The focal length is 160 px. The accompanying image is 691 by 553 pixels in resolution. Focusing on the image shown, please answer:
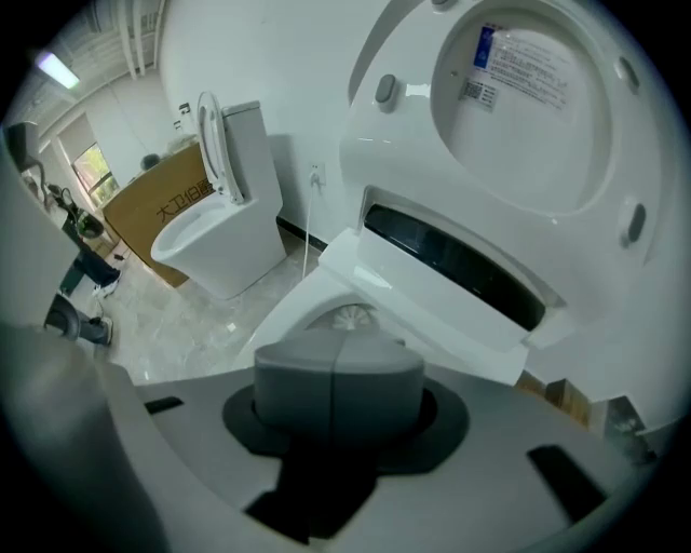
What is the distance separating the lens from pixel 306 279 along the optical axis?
30.9 centimetres

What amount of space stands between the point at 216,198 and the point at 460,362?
1.006 meters

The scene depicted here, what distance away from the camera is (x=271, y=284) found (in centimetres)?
77.7

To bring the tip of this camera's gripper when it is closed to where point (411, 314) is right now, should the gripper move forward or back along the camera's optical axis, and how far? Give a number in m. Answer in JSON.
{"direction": "forward", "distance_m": 0.124}

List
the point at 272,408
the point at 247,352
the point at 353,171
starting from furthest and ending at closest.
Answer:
the point at 247,352
the point at 353,171
the point at 272,408

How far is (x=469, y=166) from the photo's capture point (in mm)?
168

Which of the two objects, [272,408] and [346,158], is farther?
[346,158]

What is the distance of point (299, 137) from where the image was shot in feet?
1.531

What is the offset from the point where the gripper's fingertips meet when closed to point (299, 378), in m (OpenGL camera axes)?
(-0.010, 0.015, 0.054)

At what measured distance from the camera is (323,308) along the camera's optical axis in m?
0.289

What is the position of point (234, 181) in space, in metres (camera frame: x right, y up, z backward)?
(-0.365, 0.304, -0.438)

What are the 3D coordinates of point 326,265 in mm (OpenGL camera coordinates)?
(-35, 16, -302)

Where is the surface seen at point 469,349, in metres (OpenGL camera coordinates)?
(0.181, -0.111, -0.192)

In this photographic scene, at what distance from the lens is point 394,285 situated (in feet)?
0.807

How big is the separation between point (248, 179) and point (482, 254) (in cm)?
66.5

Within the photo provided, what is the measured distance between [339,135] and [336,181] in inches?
6.08

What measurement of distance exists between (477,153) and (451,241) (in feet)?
0.425

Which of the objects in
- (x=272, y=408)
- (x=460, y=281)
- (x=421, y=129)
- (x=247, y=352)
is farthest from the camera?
(x=247, y=352)

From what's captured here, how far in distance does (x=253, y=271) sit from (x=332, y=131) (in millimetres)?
675

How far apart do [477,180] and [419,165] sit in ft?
0.201

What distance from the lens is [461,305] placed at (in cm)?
18.6

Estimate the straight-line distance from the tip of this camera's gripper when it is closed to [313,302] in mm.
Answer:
180

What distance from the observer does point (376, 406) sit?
0.164 feet

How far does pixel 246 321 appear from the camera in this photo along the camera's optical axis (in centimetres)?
65.8

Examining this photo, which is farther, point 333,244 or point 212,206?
point 212,206

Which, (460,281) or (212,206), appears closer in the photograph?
(460,281)

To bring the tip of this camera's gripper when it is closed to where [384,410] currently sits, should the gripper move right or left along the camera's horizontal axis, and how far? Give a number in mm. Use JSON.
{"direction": "right", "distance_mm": 22}
